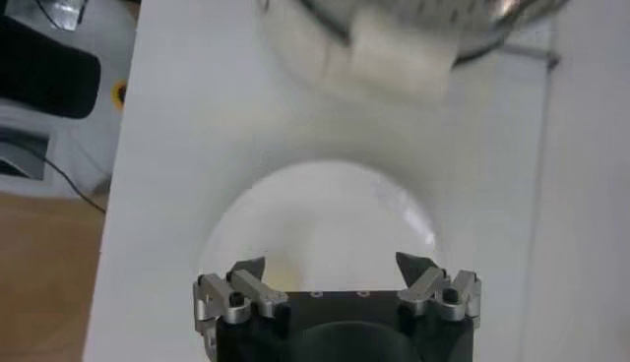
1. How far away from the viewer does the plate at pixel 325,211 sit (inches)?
16.4 inches
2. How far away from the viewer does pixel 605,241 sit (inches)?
20.4 inches
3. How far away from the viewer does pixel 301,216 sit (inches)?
16.1 inches
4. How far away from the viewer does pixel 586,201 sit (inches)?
20.0 inches
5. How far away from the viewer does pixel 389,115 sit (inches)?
17.7 inches
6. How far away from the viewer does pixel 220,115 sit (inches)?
15.7 inches
